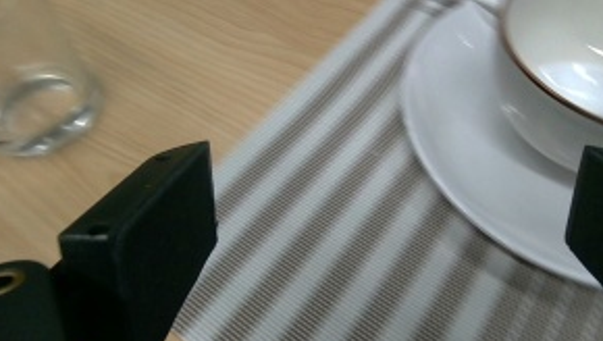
Hey, which is nearer the camera, the spot at pixel x=404, y=9 or the spot at pixel x=50, y=204?

The spot at pixel x=50, y=204

Figure out whether the spot at pixel x=350, y=13 or the spot at pixel x=462, y=80 is nearer the camera.

The spot at pixel x=462, y=80

How far away does the spot at pixel x=477, y=290 sit from the point where this was shot? [centimeters]

19.5 cm

the depth at the spot at pixel x=312, y=231? [centimeters]

21.9 cm

How far away does the spot at pixel x=425, y=15 sit from the point where this was shot? [centimeters]

29.7 cm

Measure the spot at pixel x=50, y=204 to the spot at pixel x=404, y=9, straight line. [centimeters]

24.3 cm

